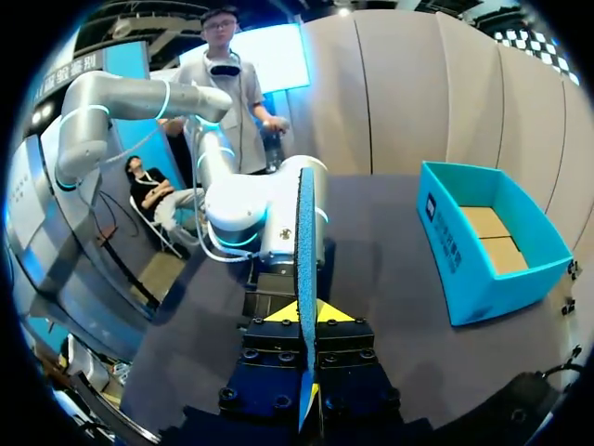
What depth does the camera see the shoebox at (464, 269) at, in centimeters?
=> ~23.0 cm
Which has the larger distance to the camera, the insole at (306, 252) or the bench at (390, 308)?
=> the bench
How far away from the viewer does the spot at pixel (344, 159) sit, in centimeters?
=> ~176.9 cm
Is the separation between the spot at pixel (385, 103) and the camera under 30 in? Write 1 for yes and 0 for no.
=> 0
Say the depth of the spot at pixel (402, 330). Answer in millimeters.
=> ~265 mm
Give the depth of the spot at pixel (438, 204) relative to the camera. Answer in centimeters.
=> ~34.2 cm
